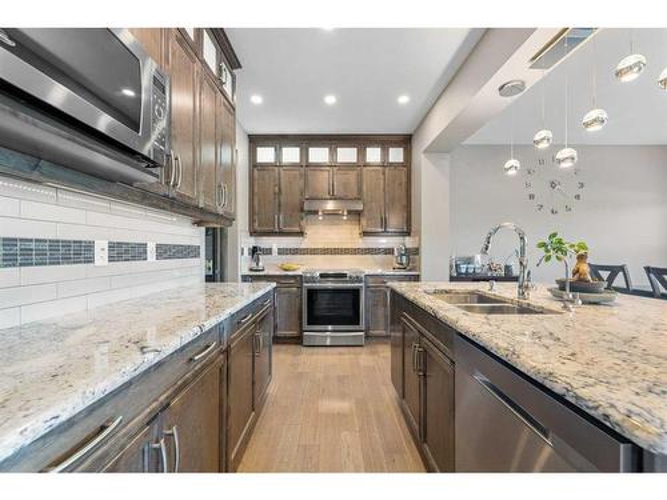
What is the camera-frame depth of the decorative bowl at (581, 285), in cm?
171.9
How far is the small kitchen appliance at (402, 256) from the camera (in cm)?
454.5
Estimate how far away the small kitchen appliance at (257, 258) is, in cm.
453.5
